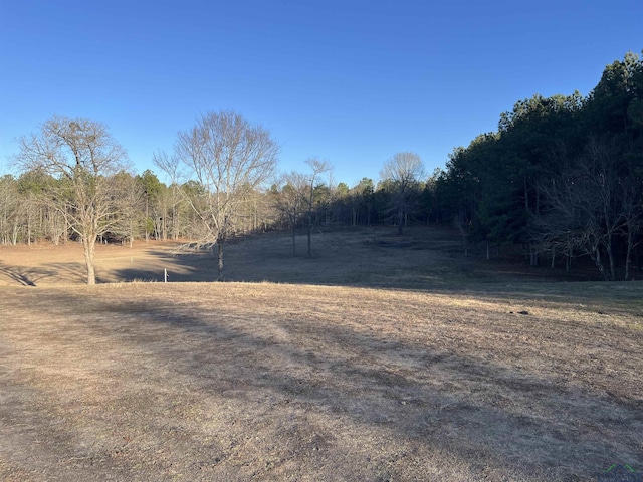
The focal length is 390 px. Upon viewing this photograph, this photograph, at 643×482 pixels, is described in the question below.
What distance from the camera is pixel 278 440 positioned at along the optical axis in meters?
3.15

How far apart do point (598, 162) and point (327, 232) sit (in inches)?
1884

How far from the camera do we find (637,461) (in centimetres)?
281

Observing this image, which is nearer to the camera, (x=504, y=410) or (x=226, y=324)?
(x=504, y=410)

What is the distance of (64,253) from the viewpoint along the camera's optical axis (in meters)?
50.3

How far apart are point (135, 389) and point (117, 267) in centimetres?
3445

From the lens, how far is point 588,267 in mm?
28828

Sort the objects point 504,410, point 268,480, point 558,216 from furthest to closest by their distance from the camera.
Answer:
point 558,216 > point 504,410 > point 268,480

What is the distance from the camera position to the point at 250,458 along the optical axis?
291 cm

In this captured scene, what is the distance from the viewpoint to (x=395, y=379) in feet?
14.7

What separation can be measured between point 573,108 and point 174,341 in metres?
34.9

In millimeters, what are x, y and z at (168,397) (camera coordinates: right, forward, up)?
(-1599, 4078, -1630)

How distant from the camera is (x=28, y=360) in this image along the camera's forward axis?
5.38 meters

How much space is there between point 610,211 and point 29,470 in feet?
83.5

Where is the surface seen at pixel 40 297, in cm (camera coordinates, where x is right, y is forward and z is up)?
(-837, 1165, -169)

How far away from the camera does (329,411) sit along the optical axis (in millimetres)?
3672

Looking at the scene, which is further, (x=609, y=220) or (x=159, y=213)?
(x=159, y=213)

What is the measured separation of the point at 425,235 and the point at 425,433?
5586 cm

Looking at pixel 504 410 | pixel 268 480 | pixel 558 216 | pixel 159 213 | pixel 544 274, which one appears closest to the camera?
pixel 268 480

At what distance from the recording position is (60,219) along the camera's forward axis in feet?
73.0

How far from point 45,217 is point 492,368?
7602 centimetres

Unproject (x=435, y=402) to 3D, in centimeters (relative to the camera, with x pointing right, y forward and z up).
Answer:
(112, 385, -159)

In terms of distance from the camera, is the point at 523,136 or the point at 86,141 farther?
the point at 523,136
